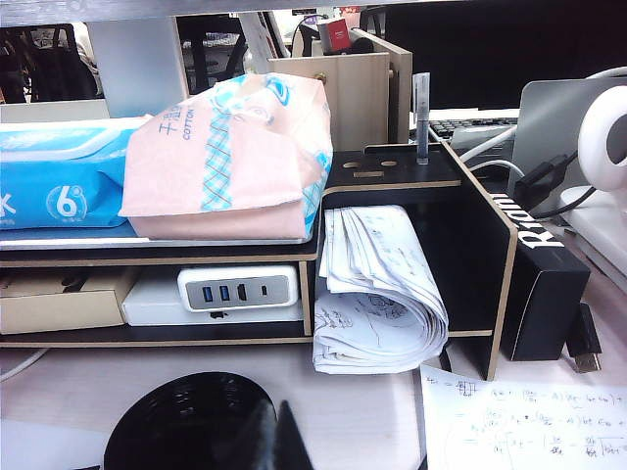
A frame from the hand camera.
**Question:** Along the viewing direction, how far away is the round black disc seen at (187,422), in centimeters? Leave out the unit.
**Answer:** 30.0

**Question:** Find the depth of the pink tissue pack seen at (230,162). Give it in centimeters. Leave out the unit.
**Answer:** 26.4

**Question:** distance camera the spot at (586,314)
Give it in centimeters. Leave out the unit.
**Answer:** 33.2

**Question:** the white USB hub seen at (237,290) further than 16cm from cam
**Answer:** Yes.

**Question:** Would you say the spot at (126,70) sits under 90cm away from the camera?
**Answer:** Yes.

